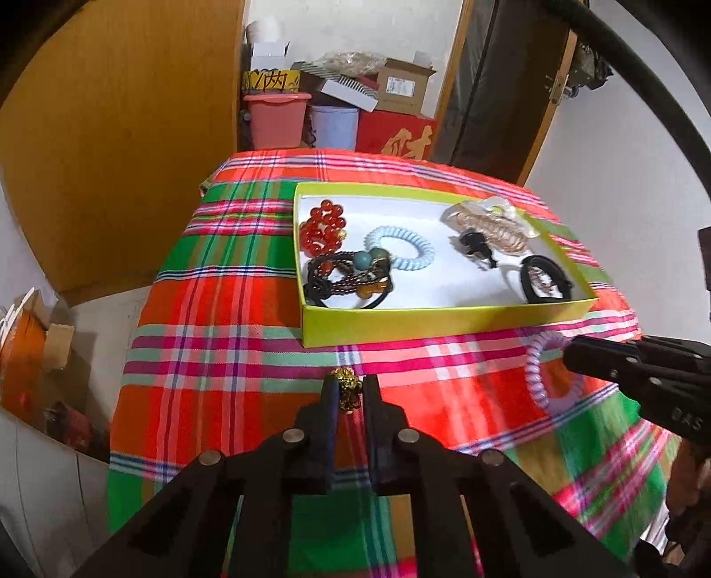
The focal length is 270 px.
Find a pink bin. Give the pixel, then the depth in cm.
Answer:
(278, 120), 70.4 cm

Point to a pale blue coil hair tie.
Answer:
(400, 247)

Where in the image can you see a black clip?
(478,247)

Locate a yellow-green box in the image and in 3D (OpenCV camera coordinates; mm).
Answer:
(400, 323), at (26, 7, 145)

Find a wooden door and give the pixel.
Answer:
(125, 147)

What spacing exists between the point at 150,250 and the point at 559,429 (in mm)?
960

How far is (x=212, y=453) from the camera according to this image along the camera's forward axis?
0.066 metres

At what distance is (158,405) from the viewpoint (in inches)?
4.46

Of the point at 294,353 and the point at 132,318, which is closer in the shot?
the point at 294,353

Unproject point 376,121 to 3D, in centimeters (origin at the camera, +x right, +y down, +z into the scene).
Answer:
(9.7, -76.5, 91.4)

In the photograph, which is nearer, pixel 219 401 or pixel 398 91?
pixel 219 401

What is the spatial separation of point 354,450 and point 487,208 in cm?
26.2

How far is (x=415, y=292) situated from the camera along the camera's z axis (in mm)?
193

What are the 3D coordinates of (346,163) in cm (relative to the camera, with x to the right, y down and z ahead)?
(-0.9, -20.5, 34.3)

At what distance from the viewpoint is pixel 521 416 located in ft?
0.463

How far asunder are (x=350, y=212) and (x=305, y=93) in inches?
32.03

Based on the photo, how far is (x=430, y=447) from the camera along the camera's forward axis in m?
0.072

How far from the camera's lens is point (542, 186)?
1485 millimetres

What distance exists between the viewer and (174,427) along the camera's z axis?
0.109m

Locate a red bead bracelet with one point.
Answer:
[322,229]

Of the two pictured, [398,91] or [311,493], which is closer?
[311,493]

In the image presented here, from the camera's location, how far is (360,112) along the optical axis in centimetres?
85.9

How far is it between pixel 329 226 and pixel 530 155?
1232 millimetres
